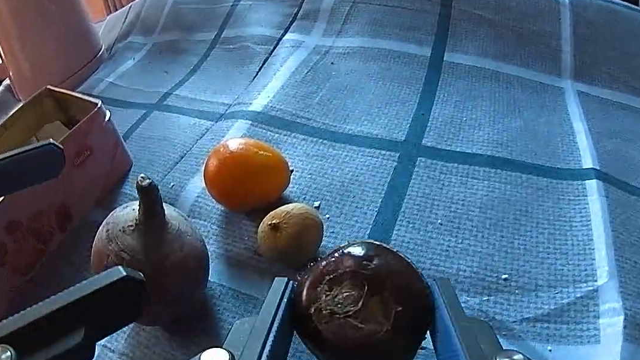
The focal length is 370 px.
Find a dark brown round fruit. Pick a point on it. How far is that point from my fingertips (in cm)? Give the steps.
Where the fingertips would meet: pixel (362, 292), depth: about 12.9 cm
Dark brown round fruit: pixel (362, 310), depth: about 10.0 cm
Forward = object depth - fingertip depth = 10.0 - 12.9 = -2.9 cm
Right of the fingertips: about 0.0 cm
Down from the fingertips: about -0.3 cm
Straight-line distance = sqrt(forward^2 + right^2 + down^2) = sqrt((-2.9)^2 + 0.0^2 + (-0.3)^2) = 2.9 cm
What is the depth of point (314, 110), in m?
0.232
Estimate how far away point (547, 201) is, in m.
0.168
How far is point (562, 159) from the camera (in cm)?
18.6
